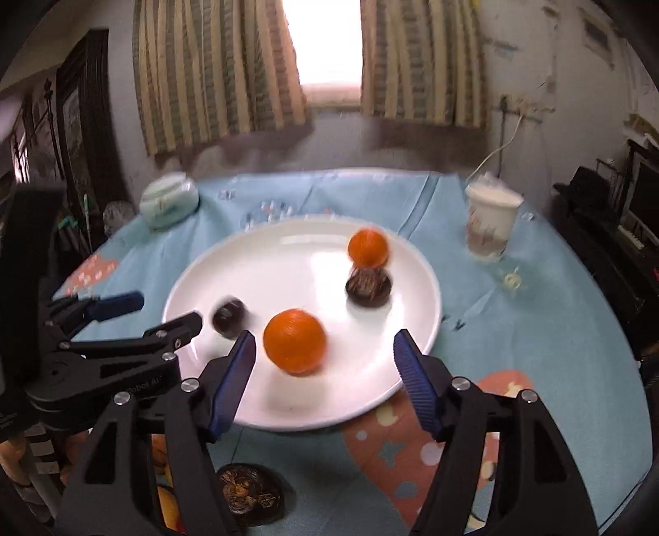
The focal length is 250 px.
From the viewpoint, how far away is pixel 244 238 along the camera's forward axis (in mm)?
303

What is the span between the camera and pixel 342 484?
0.117m

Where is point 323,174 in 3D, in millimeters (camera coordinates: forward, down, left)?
(527, -207, 5)

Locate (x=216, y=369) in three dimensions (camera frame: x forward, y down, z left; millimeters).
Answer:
(84, 38, 42)

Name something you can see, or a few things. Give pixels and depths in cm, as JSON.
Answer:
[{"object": "plate", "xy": [288, 272], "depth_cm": 28.3}, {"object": "blurred large orange", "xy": [295, 340], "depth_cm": 16.6}]

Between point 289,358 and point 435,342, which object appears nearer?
point 289,358

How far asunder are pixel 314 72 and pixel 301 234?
0.850m

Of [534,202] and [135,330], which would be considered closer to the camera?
[135,330]

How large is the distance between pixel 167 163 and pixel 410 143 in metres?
1.198

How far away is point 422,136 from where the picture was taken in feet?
2.747

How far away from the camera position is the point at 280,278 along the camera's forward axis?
0.277 meters

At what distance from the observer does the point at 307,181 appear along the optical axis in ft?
1.610

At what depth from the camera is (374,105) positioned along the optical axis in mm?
721

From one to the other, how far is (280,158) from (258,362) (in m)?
0.994

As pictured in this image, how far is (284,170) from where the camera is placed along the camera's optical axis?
1.037 metres

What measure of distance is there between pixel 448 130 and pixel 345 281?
2.919ft

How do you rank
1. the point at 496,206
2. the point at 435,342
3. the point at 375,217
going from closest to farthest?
1. the point at 435,342
2. the point at 496,206
3. the point at 375,217

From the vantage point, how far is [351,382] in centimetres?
17.1
